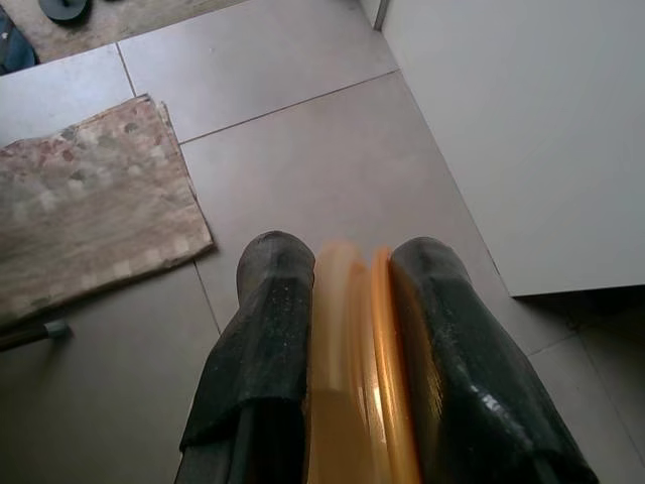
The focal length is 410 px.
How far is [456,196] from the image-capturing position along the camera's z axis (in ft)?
2.530

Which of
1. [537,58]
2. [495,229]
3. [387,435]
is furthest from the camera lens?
[495,229]

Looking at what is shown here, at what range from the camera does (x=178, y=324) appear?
2.304ft

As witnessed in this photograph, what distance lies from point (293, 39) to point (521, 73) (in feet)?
1.616

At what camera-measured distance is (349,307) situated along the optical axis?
0.090 m

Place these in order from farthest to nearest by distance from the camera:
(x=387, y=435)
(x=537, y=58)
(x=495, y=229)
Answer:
(x=495, y=229), (x=537, y=58), (x=387, y=435)

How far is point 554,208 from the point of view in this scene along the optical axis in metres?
0.527

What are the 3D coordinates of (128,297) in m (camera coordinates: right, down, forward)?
(-0.336, 0.095, 0.704)

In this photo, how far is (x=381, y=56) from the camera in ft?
2.684

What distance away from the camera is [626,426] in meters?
0.772

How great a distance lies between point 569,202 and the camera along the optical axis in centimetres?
49.8

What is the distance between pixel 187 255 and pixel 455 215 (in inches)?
19.43

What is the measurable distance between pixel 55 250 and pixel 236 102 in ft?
1.372

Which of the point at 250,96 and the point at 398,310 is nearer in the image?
the point at 398,310

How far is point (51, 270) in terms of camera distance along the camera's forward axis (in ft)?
2.278

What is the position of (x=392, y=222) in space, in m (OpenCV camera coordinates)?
(0.129, -0.039, 0.758)

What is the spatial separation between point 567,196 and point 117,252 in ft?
2.288

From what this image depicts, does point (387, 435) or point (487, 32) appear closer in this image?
point (387, 435)

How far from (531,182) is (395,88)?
0.371 metres

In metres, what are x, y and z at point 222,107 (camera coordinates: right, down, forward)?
(-0.194, -0.261, 0.781)

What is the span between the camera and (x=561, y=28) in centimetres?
41.4

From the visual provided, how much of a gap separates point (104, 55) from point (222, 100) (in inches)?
9.75
